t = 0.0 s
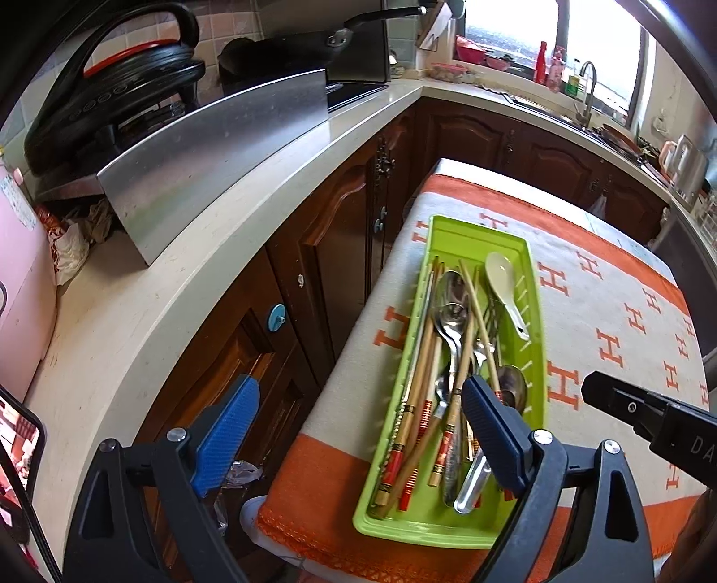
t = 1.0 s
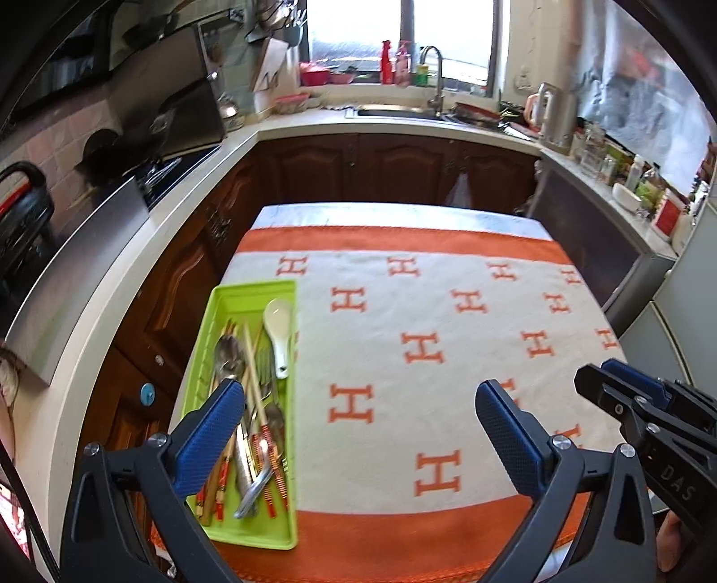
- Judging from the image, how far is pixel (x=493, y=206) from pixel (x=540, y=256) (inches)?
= 26.3
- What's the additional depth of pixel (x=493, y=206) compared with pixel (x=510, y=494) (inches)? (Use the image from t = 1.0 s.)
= 31.9
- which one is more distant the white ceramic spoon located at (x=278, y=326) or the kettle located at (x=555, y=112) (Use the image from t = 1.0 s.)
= kettle
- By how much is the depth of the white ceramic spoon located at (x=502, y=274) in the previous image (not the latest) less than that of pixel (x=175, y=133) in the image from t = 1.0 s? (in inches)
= 14.2
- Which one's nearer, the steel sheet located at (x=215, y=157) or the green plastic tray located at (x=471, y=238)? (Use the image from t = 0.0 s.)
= steel sheet
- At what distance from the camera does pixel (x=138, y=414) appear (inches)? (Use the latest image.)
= 12.1
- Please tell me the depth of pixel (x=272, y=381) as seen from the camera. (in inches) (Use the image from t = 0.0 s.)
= 15.2
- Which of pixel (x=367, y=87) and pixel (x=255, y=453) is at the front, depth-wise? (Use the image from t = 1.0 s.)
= pixel (x=255, y=453)
